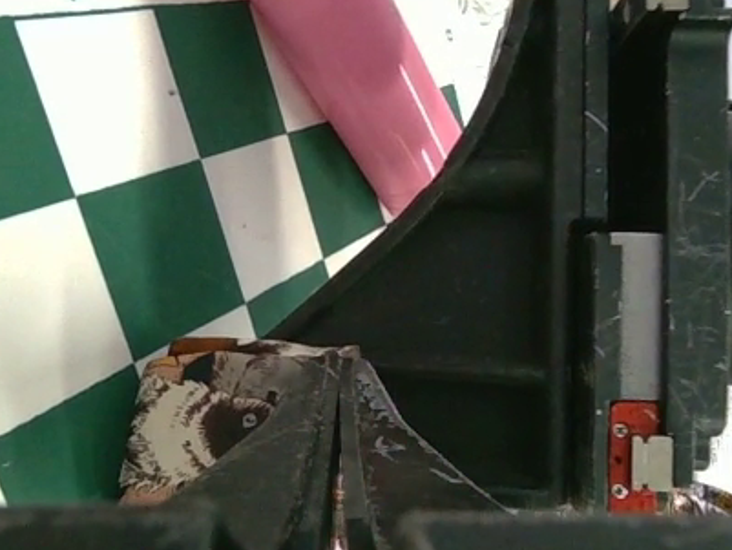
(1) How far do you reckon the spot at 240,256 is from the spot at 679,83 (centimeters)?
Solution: 11.1 centimetres
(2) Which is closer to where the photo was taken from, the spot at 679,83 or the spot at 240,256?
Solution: The spot at 679,83
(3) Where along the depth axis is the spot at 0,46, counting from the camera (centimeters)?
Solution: 15.0 centimetres
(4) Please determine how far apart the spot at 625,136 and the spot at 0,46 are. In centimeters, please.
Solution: 12.1 centimetres
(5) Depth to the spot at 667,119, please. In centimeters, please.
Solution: 13.4 centimetres
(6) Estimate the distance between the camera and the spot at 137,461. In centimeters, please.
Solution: 15.9 centimetres
